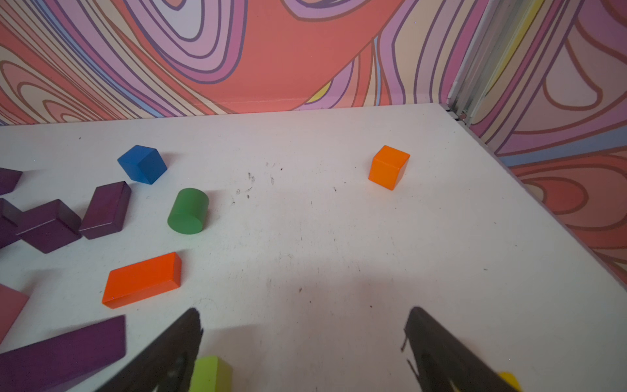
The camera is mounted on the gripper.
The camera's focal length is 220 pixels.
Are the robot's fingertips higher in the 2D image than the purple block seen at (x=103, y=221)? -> No.
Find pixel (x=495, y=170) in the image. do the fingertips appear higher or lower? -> In the image, the fingertips appear lower than pixel (x=495, y=170).
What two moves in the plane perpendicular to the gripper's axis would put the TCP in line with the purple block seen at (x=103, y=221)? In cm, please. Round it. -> Move 19 cm left and 3 cm down.
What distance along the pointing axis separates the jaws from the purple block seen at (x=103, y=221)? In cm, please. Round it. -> It's 11 cm.
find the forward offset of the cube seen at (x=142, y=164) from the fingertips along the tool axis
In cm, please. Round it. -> Roughly 17 cm.
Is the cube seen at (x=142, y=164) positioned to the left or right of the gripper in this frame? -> Pretty sure it's left.
